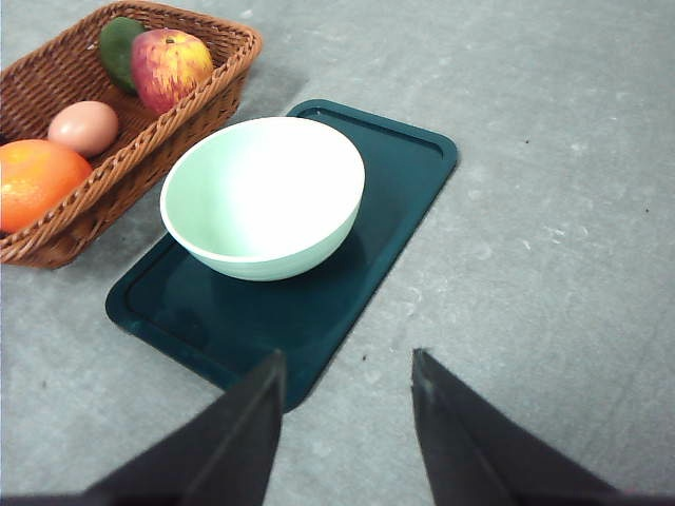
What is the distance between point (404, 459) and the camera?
0.867 ft

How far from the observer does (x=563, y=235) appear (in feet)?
1.137

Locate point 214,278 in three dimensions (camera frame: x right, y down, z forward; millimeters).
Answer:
(-95, 20, 344)

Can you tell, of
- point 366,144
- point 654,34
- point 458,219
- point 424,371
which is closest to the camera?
point 424,371

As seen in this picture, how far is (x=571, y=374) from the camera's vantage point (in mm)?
285

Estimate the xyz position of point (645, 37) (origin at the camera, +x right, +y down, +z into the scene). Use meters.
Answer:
(0.306, -0.219, 0.488)

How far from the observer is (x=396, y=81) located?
0.474 metres

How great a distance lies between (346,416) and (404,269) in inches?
4.37

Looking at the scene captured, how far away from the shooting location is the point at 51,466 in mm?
276

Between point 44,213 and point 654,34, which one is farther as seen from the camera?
point 654,34

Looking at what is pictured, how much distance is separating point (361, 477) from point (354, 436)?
0.070ft

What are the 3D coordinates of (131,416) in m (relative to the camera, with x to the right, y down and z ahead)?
(-0.130, 0.100, 0.290)

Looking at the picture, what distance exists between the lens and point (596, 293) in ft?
1.038

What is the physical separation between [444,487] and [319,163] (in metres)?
0.282

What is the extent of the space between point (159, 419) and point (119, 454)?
2.8 centimetres

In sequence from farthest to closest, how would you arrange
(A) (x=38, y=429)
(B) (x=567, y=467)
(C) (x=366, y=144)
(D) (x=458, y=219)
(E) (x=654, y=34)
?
(E) (x=654, y=34), (C) (x=366, y=144), (D) (x=458, y=219), (A) (x=38, y=429), (B) (x=567, y=467)

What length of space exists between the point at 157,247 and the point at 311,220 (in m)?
0.119

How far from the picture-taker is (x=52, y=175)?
0.334 m

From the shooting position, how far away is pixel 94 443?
11.11 inches

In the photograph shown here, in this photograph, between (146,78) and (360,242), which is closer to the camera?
(360,242)

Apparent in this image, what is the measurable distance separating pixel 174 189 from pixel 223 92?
135 millimetres

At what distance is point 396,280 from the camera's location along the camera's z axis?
334 millimetres

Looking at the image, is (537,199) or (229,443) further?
(537,199)
